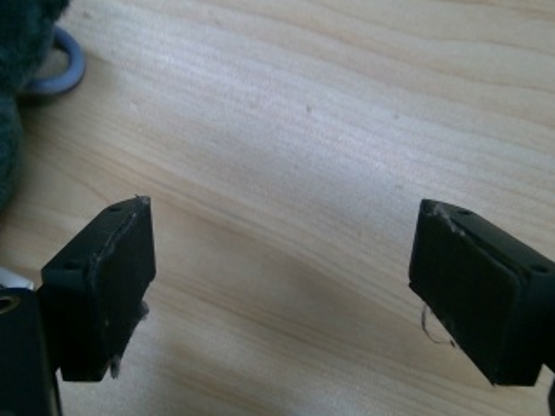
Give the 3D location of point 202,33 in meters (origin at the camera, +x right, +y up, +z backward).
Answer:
(-0.028, 0.064, -0.135)

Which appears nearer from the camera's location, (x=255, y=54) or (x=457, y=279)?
(x=457, y=279)

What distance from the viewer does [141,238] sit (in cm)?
8.5

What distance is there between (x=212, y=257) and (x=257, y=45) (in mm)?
79

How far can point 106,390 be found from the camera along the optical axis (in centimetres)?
11.8

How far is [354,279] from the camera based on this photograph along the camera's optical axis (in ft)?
0.44

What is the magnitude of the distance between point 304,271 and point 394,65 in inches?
3.34

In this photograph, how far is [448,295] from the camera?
86 mm

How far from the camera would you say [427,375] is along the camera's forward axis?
0.14 m

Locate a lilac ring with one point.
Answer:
[65, 77]

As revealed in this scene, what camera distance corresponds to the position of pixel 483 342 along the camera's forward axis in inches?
2.99

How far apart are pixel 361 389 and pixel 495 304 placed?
7.4 centimetres

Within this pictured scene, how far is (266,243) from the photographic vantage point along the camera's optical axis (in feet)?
0.43

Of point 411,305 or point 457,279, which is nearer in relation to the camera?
point 457,279

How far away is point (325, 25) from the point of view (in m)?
0.14

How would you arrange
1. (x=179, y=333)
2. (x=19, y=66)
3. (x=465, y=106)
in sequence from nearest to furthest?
1. (x=19, y=66)
2. (x=179, y=333)
3. (x=465, y=106)

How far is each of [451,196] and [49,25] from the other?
14.3 cm

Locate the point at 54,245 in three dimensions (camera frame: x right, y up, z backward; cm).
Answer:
(-7.4, -1.2, -12.0)
